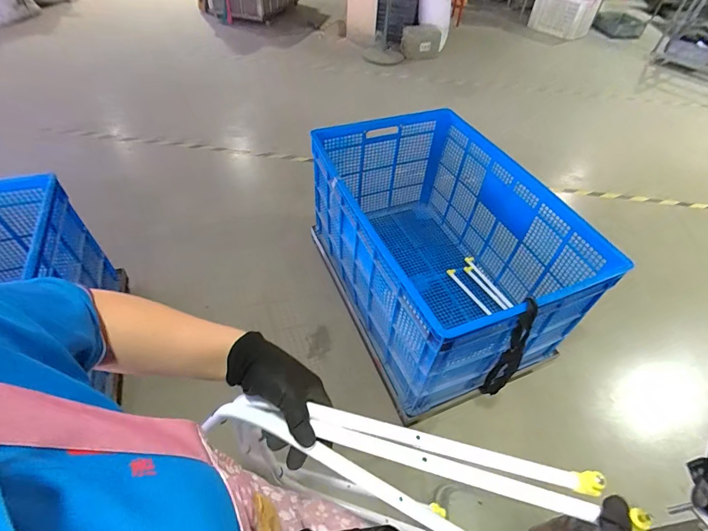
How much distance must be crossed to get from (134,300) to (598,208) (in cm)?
274.4

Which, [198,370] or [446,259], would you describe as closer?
[198,370]

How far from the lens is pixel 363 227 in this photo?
1.25 meters

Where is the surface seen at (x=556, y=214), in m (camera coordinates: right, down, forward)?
(0.722, -0.181, 1.329)

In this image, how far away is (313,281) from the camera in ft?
6.28

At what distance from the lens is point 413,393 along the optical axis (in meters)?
1.28

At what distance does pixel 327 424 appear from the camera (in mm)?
419

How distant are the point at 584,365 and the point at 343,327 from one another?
43.13 inches

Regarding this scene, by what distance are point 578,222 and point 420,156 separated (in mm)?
883

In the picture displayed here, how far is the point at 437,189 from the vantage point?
6.621 feet

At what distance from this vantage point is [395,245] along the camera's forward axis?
2.00 meters

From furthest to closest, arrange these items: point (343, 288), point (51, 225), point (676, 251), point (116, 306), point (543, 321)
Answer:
point (676, 251)
point (343, 288)
point (51, 225)
point (543, 321)
point (116, 306)

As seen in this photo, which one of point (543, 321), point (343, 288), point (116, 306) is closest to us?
point (116, 306)

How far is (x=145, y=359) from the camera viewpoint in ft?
1.28

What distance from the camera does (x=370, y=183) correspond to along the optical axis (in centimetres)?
196.2

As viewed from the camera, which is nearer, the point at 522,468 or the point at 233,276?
the point at 522,468

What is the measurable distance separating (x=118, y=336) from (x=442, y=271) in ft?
5.29

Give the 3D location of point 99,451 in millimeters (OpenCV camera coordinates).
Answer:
(-135, 98, 197)

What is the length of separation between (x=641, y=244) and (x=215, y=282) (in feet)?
8.72

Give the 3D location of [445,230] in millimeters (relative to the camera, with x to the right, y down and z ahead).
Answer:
(489, -190, 2009)

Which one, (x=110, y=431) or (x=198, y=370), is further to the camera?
(x=198, y=370)

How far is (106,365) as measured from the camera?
385 mm

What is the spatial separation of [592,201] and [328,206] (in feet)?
6.19
